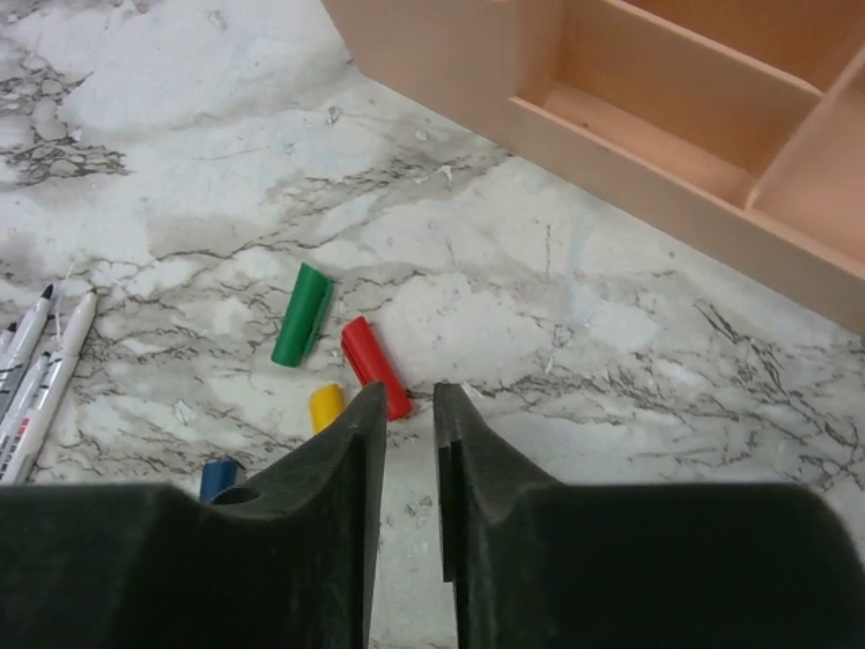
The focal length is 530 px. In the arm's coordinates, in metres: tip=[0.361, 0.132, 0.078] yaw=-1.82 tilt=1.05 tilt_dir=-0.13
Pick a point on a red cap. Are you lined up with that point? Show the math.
Red cap: at (361, 348)
Where the gripper would land if lowered straight down: (446, 398)
Error right in the picture ≈ -0.032 m
Error up in the picture ≈ 0.019 m
Picture right, in the arm's axes = (cos(yaw), sin(yaw)) = (cos(-1.82), sin(-1.82)) = (-0.247, -0.969)
Picture up, in the arm's axes = (-sin(yaw), cos(yaw)) = (0.969, -0.247)
Move = error right × picture right + error up × picture up = -0.032 × (-0.247, -0.969) + 0.019 × (0.969, -0.247) = (0.026, 0.026) m
Target = tip + move = (0.361, 0.132) + (0.026, 0.026) = (0.387, 0.158) m
Distance to move = √(0.026² + 0.026²) = 0.037 m
Lined up (within 0.02 m)? 0.037 ≥ 0.02, so no
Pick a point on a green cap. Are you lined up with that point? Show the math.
Green cap: at (314, 290)
Where the gripper would land if lowered straight down: (446, 398)
Error right in the picture ≈ -0.052 m
Error up in the picture ≈ 0.042 m
Picture right, in the arm's axes = (cos(yaw), sin(yaw)) = (cos(-1.82), sin(-1.82)) = (-0.247, -0.969)
Picture up, in the arm's axes = (-sin(yaw), cos(yaw)) = (0.969, -0.247)
Move = error right × picture right + error up × picture up = -0.052 × (-0.247, -0.969) + 0.042 × (0.969, -0.247) = (0.054, 0.040) m
Target = tip + move = (0.361, 0.132) + (0.054, 0.040) = (0.415, 0.172) m
Distance to move = √(0.054² + 0.040²) = 0.067 m
Lined up (within 0.02 m)? 0.067 ≥ 0.02, so no
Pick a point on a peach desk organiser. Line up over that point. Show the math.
Peach desk organiser: at (710, 115)
Where the gripper would land if lowered straight down: (446, 398)
Error right in the picture ≈ 0.094 m
Error up in the picture ≈ 0.090 m
Picture right, in the arm's axes = (cos(yaw), sin(yaw)) = (cos(-1.82), sin(-1.82)) = (-0.247, -0.969)
Picture up, in the arm's axes = (-sin(yaw), cos(yaw)) = (0.969, -0.247)
Move = error right × picture right + error up × picture up = 0.094 × (-0.247, -0.969) + 0.090 × (0.969, -0.247) = (0.064, -0.113) m
Target = tip + move = (0.361, 0.132) + (0.064, -0.113) = (0.425, 0.019) m
Distance to move = √(0.064² + (-0.113)²) = 0.130 m
Lined up already (within 0.02 m)? 0.130 ≥ 0.02, so no
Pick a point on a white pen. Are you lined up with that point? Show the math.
White pen: at (34, 426)
Where the gripper would land if lowered straight down: (446, 398)
Error right in the picture ≈ -0.183 m
Error up in the picture ≈ -0.011 m
Picture right, in the arm's axes = (cos(yaw), sin(yaw)) = (cos(-1.82), sin(-1.82)) = (-0.247, -0.969)
Picture up, in the arm's axes = (-sin(yaw), cos(yaw)) = (0.969, -0.247)
Move = error right × picture right + error up × picture up = -0.183 × (-0.247, -0.969) + (-0.011) × (0.969, -0.247) = (0.035, 0.180) m
Target = tip + move = (0.361, 0.132) + (0.035, 0.180) = (0.396, 0.312) m
Distance to move = √(0.035² + 0.180²) = 0.183 m
Lined up (within 0.02 m)? 0.183 ≥ 0.02, so no
